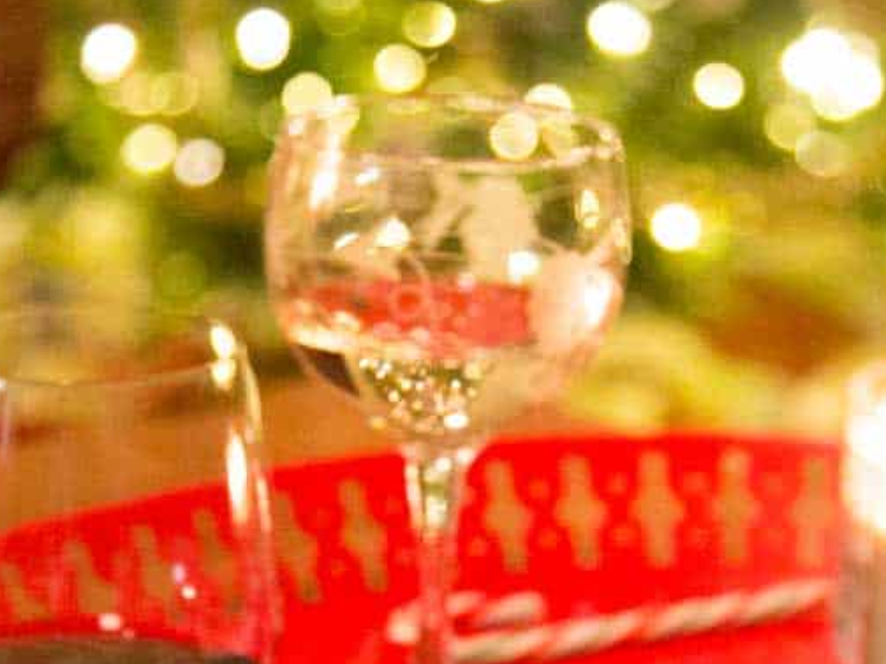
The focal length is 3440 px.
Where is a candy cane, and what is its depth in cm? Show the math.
Position in the image: (638, 622)
Edge pixels: (451, 656), (825, 592)
Size in pixels = √((825 − 451)² + (656 − 592)²) = 379 px
True size ≈ 10.0 cm
Depth = focal length × true size ÷ size in pixels = 3440 × 10.0 ÷ 379 = 90.8 cm
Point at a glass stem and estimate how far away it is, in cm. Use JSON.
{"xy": [434, 587], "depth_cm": 85.2}
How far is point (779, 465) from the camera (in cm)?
99.7
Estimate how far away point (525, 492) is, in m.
0.997
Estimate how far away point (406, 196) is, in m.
0.797
